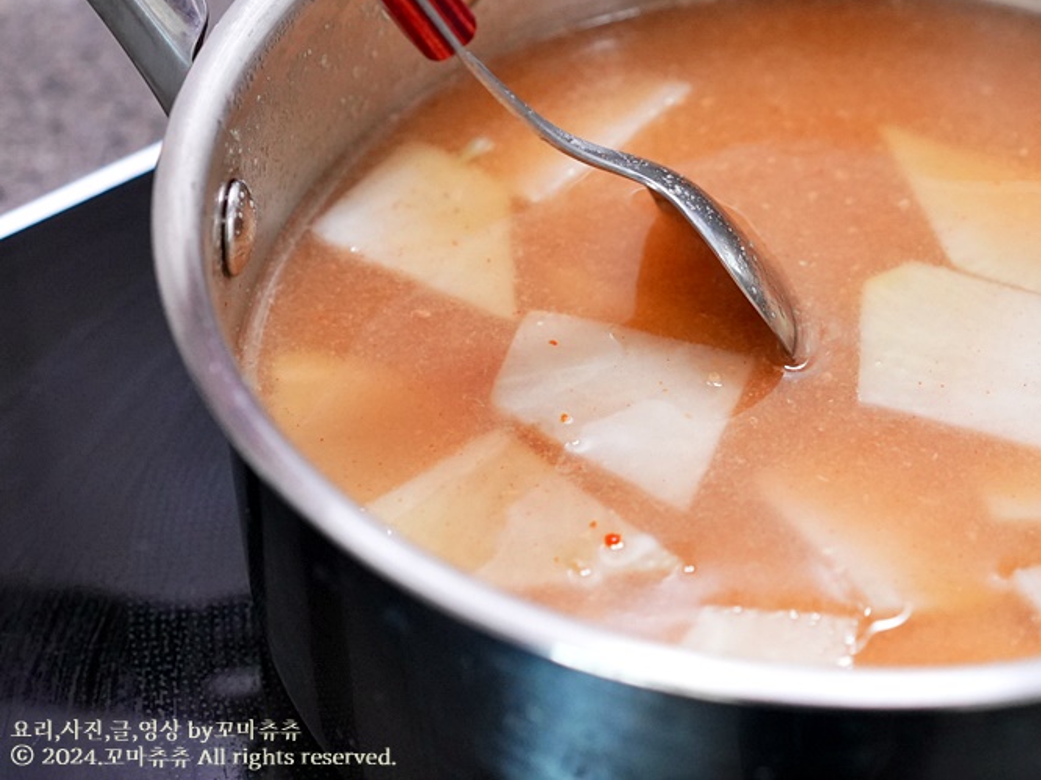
Operator: How far away from the viewer does the metal pot handle rivet seen at <235, 225> sit?
Robot: 347 mm
Operator: distance the white radish slice seen at <518, 519> and the metal pot handle rivet seen at <235, 225>
Robot: 60 mm
Operator: What's the distance from my viewpoint to the white radish slice seen at <518, 519>?
Robot: 333 mm
Operator: If I'm looking through this camera, how far away is pixel <527, 385>?
Robot: 354 mm
Operator: What's the depth of pixel <971, 636> in this frame?
Robot: 321 mm
